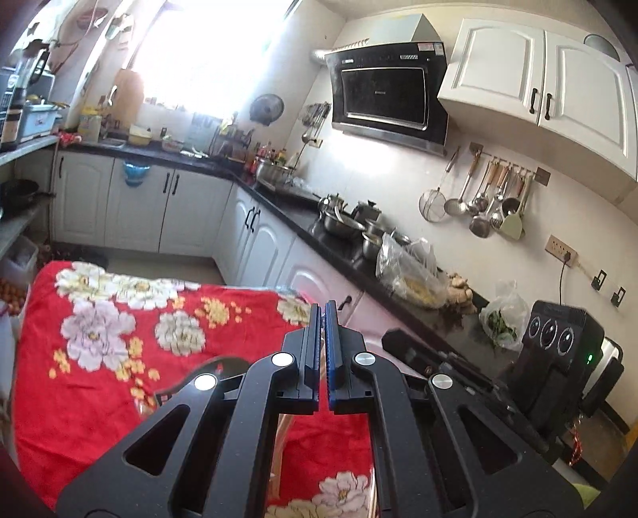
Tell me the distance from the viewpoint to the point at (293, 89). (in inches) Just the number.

74.6

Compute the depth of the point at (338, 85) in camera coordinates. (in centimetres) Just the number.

139.1

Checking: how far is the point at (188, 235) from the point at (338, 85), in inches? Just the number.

57.1

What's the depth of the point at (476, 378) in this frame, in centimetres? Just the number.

15.3

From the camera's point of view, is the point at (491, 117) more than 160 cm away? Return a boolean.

false

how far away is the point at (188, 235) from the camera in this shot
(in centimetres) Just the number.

151.6

